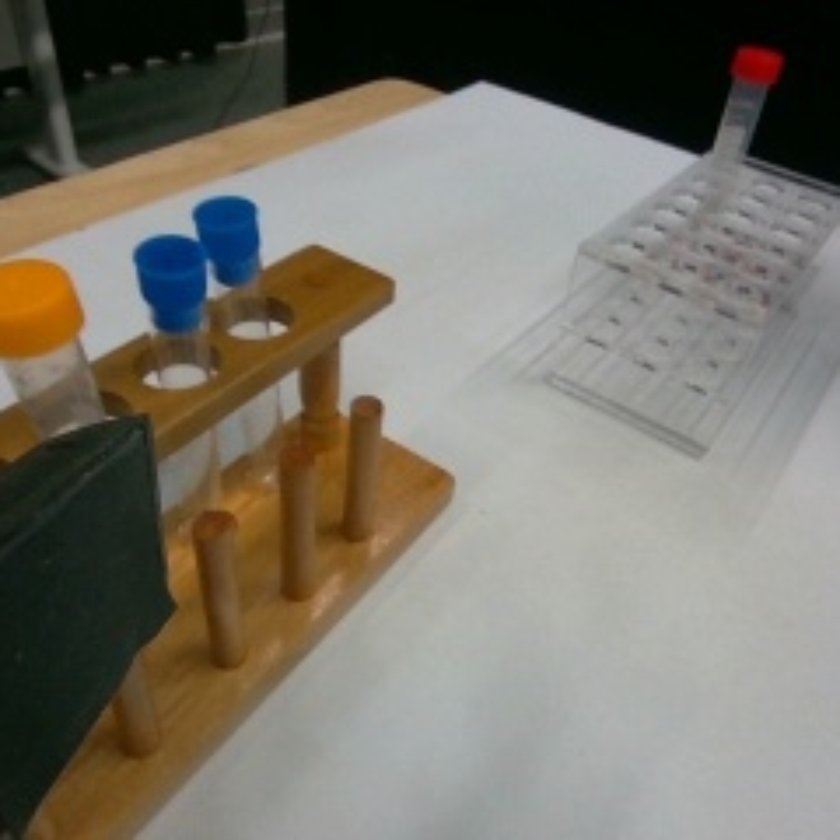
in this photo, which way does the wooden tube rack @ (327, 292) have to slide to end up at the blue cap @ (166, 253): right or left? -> left
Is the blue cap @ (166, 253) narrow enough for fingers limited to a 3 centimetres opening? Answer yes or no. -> Yes
